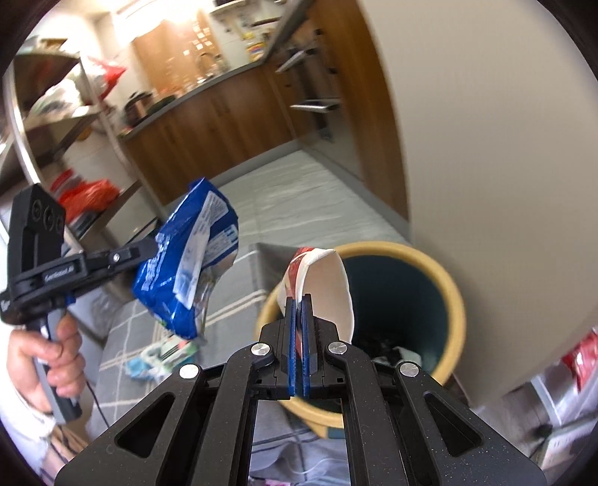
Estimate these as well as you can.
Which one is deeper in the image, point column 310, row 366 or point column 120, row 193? point column 120, row 193
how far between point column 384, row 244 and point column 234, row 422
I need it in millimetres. 314
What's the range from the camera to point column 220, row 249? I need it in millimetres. 225
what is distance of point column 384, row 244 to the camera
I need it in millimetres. 322
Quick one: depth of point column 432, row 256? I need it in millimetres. 307
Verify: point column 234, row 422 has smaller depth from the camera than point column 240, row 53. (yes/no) Yes
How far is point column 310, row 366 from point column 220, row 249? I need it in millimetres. 180
